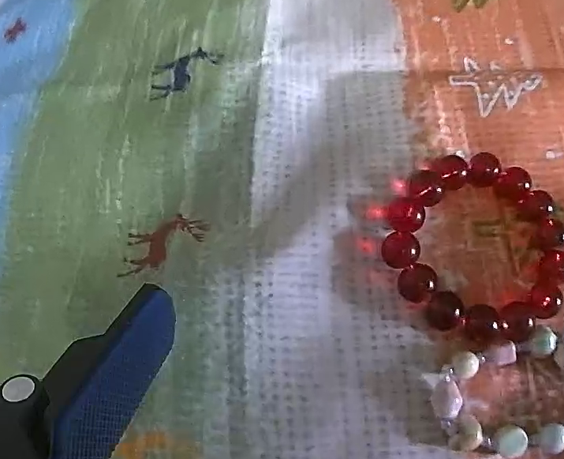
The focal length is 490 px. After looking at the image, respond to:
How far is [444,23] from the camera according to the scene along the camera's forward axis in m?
0.21

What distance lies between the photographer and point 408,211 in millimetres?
170

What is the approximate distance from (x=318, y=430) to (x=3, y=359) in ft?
0.42

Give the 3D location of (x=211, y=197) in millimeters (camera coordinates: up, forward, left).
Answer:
(12, 188, 27)

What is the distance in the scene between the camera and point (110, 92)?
21.9 cm

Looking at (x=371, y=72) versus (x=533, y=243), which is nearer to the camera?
(x=533, y=243)

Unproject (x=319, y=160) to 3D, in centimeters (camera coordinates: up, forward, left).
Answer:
(2.7, 18.9, -1.5)

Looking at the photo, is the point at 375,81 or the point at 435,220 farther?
the point at 375,81

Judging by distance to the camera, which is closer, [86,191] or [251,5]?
[86,191]

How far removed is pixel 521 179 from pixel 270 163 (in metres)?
0.10

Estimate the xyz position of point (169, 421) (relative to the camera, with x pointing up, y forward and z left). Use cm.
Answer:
(-6.6, 15.4, 4.0)

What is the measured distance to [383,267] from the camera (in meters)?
0.17

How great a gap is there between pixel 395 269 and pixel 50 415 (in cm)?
12.5

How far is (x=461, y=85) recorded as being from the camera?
19.5cm

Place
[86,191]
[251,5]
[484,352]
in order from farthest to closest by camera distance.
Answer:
[251,5] > [86,191] > [484,352]

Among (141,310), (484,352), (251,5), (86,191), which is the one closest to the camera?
(141,310)

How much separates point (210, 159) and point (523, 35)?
6.32 inches

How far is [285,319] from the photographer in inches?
6.51

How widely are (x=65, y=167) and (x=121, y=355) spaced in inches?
5.47

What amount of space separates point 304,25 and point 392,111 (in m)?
0.07

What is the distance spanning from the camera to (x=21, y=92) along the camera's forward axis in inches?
9.12

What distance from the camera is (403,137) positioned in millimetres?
188

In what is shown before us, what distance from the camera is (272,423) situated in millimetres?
150
